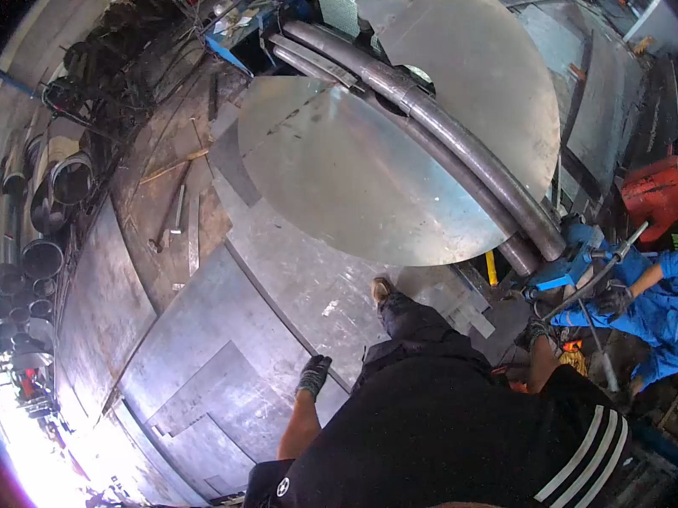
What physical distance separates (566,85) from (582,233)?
4.845 feet

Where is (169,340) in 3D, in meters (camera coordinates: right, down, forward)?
(-1.311, 0.675, 1.612)

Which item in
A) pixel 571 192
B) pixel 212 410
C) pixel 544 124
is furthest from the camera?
pixel 212 410

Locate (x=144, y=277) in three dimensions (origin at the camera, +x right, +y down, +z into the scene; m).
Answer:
(-1.655, 0.214, 1.751)

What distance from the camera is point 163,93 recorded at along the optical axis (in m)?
1.79

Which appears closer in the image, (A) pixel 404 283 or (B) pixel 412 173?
(B) pixel 412 173

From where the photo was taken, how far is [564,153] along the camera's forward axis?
1147 millimetres

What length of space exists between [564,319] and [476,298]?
626 mm

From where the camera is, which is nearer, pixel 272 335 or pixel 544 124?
pixel 544 124

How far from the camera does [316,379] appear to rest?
632 millimetres

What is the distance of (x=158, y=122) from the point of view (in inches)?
70.49

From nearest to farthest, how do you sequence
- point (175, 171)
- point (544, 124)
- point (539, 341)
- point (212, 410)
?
point (539, 341) → point (544, 124) → point (212, 410) → point (175, 171)

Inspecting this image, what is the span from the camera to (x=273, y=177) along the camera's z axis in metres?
1.14

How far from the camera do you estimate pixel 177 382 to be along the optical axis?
5.159 feet

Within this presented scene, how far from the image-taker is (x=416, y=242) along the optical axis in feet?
3.43

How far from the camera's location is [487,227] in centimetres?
101.6

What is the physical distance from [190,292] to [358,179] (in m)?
1.36

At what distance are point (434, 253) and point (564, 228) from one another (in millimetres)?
768

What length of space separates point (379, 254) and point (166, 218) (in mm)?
1670

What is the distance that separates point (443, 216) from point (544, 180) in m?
0.62

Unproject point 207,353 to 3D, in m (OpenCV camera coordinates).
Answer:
(-0.910, 0.687, 1.525)

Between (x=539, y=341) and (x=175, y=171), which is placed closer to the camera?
(x=539, y=341)

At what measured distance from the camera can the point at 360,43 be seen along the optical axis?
51.40 inches
